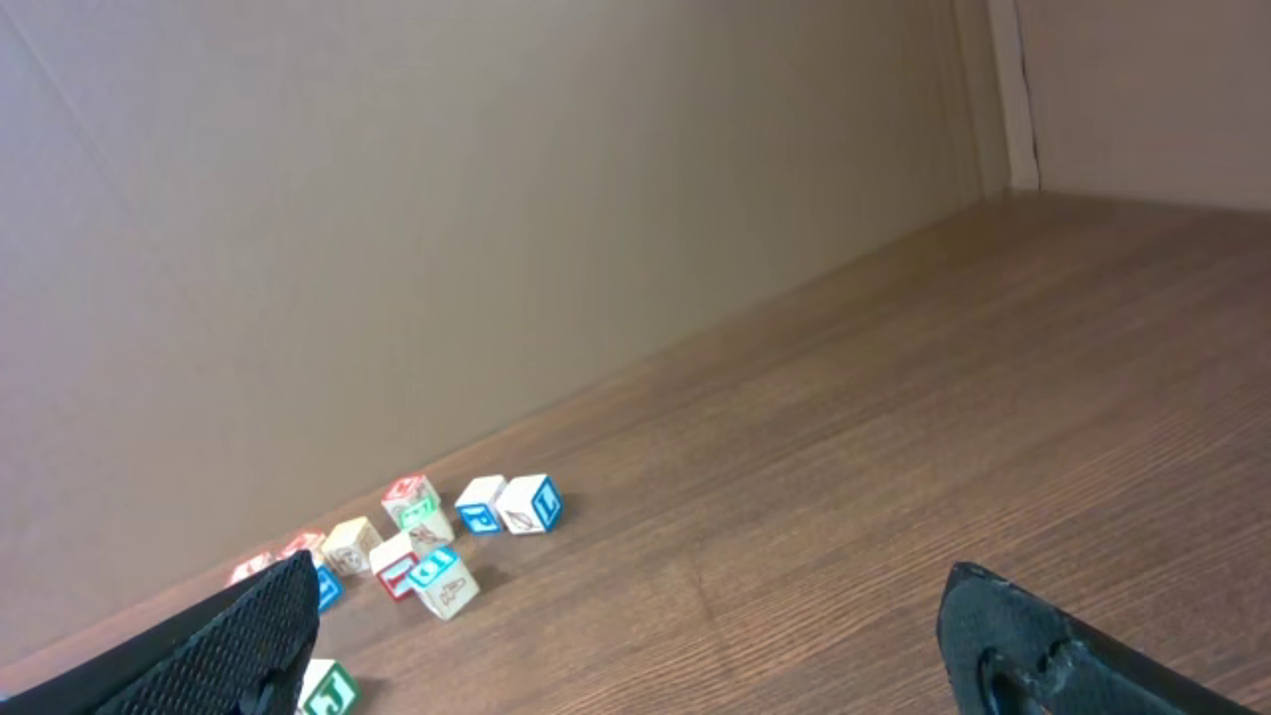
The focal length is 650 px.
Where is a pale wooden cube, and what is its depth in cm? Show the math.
Pixel: (443, 582)
Edge pixels: (422, 560), (466, 604)
Apparent size = sqrt((466 - 422)^2 + (604 - 560)^2) = 62 px
Real size ≈ 4.0 cm
Depth = focal length * real size / apparent size = 650 * 4.0 / 62 = 41.9 cm
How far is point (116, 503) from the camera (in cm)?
58.8
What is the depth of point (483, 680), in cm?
35.7
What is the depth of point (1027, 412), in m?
0.378
